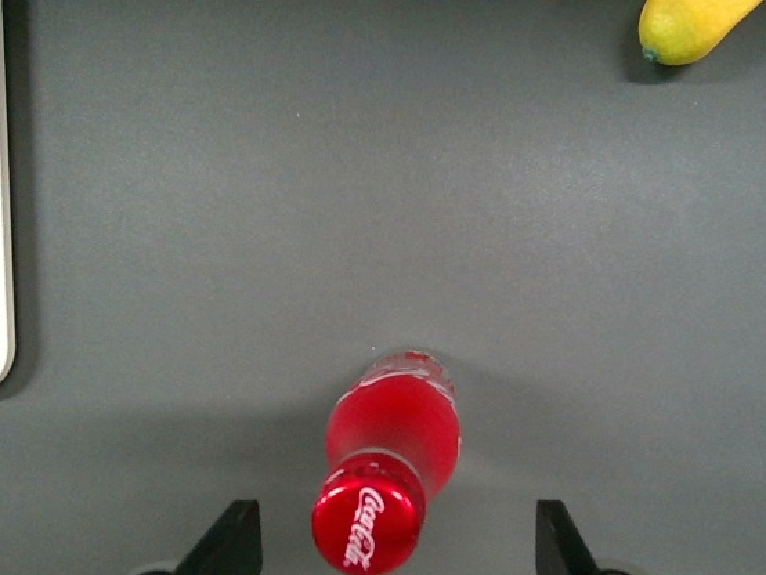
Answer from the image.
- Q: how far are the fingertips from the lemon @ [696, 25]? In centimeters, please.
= 26.8
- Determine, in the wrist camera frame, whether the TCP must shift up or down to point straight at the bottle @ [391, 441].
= up
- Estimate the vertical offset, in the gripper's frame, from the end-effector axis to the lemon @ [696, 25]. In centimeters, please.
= up by 18.8
